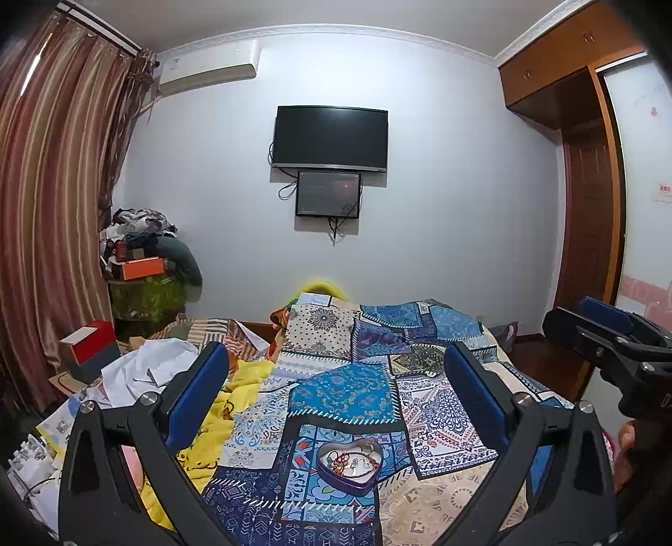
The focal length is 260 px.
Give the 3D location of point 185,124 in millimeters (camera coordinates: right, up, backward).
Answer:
(-1156, 1124, -1492)

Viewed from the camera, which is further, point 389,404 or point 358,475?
point 389,404

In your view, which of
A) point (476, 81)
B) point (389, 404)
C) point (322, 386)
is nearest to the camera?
point (389, 404)

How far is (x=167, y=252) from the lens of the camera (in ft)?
4.530

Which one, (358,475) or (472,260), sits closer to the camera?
(358,475)

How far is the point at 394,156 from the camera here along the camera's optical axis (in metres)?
1.587

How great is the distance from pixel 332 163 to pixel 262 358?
1194 mm

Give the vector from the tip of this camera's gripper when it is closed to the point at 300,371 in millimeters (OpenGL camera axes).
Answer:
(-106, -256, -574)

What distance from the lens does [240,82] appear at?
1447mm

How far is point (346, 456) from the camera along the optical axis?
0.314 m

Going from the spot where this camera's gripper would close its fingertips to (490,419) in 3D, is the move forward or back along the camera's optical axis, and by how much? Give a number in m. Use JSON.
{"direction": "back", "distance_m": 0.062}

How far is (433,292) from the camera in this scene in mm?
1773

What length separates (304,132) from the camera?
4.853ft

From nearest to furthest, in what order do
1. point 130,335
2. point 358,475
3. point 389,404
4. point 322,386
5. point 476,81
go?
point 358,475 → point 389,404 → point 322,386 → point 130,335 → point 476,81

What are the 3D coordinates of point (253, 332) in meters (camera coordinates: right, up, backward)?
(-0.393, -0.288, -1.145)

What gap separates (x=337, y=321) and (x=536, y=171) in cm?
211.7

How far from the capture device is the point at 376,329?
2.977ft

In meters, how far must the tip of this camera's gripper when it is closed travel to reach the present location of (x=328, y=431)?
0.360

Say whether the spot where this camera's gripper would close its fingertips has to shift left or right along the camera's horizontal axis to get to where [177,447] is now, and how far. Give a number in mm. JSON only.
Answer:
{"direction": "left", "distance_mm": 54}

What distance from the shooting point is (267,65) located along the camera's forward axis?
4.659 feet

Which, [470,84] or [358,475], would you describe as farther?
[470,84]

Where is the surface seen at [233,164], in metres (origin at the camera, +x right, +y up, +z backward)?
(-0.713, 0.736, -1.571)

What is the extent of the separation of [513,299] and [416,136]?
1526mm

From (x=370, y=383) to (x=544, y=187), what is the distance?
2278 millimetres

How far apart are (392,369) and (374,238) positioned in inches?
45.48

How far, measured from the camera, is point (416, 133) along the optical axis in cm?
155.6

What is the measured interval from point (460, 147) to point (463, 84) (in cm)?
60.1
